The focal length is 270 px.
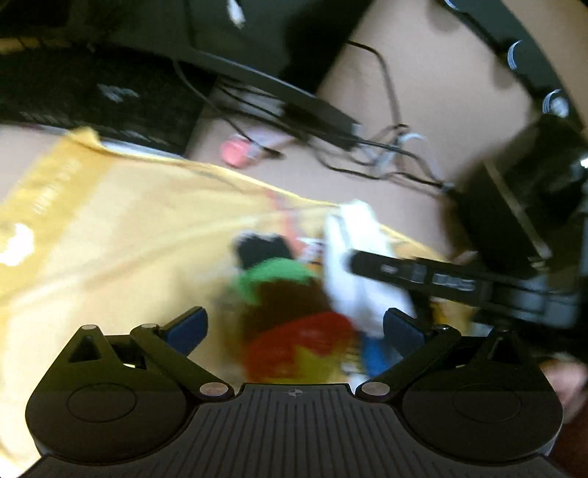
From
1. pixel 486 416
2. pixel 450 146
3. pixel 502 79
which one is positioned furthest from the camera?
pixel 450 146

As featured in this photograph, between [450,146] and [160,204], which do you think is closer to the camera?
[160,204]

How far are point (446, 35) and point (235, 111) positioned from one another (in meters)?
0.349

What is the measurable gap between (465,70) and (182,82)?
426 millimetres

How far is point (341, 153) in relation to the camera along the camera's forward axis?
0.412m

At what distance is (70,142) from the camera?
19.8 centimetres

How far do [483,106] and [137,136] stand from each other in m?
0.529

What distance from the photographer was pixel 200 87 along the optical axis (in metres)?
0.272

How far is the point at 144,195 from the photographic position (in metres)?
0.219

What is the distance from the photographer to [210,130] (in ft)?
1.016

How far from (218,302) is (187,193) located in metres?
0.109

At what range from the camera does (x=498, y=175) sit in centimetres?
30.2

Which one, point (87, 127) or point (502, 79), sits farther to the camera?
point (502, 79)

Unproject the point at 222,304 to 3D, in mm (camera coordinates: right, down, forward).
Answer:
(-54, 47, 199)

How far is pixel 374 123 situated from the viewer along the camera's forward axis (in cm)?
43.0

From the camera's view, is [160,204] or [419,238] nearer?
[160,204]

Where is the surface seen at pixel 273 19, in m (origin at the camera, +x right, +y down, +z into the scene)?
(-0.019, -0.210, 0.197)

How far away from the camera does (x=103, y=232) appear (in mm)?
183

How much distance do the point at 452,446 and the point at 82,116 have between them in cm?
34.7

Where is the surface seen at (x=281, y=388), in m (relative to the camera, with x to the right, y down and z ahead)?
(-0.003, 0.036, 0.061)

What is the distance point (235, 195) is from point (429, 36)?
376mm

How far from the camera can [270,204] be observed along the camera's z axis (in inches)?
10.99

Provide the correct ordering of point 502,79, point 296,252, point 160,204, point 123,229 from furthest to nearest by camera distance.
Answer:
point 502,79
point 296,252
point 160,204
point 123,229
